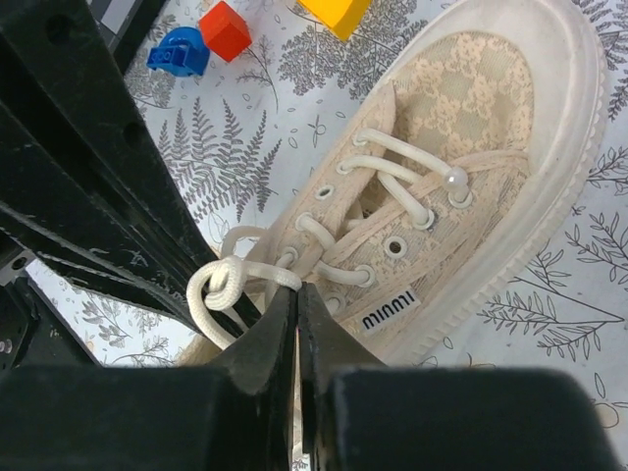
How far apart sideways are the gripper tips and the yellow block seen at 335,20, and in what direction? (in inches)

For the yellow block seen at 335,20: 0.8in right.

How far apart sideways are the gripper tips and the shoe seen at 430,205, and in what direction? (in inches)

For the shoe seen at 430,205: 2.0in right.

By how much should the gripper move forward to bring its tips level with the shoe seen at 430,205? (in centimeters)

3.3cm ahead.

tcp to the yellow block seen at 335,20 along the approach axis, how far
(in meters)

Close to 0.183m.

